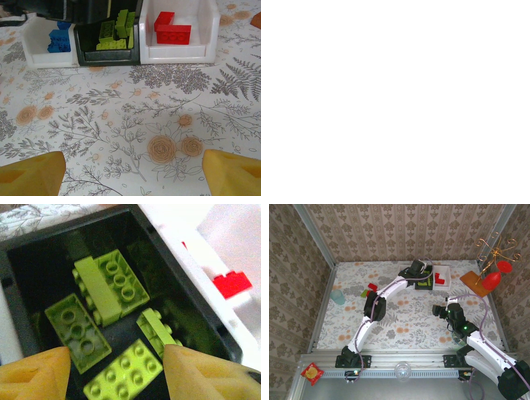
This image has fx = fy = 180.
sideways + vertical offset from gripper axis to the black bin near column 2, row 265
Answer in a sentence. For a straight-on approach to the black bin near column 2, row 265, shift the end effector 0.077 m to the left and 0.033 m up.
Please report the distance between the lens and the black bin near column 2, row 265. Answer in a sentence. The distance from the camera to the black bin near column 2, row 265 comes out to 0.122 m.
